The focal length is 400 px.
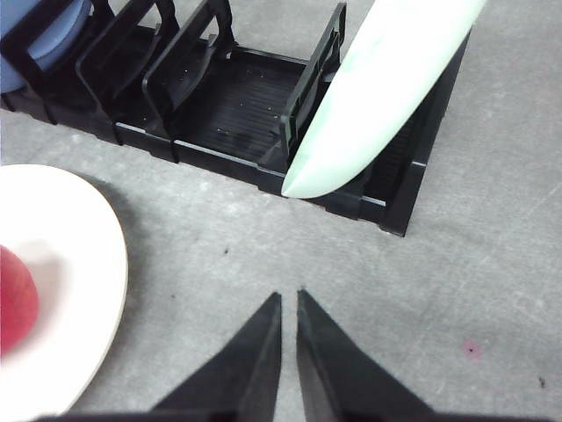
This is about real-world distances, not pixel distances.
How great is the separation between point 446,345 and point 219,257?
0.15 metres

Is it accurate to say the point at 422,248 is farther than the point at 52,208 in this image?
No

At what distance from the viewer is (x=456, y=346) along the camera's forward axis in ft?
0.74

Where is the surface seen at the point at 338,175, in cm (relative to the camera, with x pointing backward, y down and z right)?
(-17.6, -1.5, 2.2)

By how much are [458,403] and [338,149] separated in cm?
15.4

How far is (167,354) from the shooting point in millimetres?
239

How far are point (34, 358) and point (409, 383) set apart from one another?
22.1cm

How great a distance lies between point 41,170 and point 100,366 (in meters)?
0.14

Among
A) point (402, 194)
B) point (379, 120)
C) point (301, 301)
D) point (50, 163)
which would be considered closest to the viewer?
point (301, 301)

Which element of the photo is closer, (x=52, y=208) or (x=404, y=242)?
(x=404, y=242)

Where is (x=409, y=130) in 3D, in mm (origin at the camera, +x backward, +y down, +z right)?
(-264, -53, 80)

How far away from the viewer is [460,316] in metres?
0.23

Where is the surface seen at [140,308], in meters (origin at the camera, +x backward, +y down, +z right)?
(-0.255, 0.063, -0.095)

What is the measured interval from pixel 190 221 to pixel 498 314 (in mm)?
203

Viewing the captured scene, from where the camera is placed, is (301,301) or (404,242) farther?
(404,242)

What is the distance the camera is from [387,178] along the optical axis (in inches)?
10.10

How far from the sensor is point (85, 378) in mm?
219

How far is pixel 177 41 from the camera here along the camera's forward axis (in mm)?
257

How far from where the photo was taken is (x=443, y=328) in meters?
0.23

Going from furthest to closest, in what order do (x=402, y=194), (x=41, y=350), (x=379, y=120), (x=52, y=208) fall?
1. (x=52, y=208)
2. (x=41, y=350)
3. (x=402, y=194)
4. (x=379, y=120)

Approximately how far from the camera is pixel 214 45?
31.6cm

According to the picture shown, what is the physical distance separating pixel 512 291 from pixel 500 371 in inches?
1.86

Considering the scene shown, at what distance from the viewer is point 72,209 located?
0.28 meters
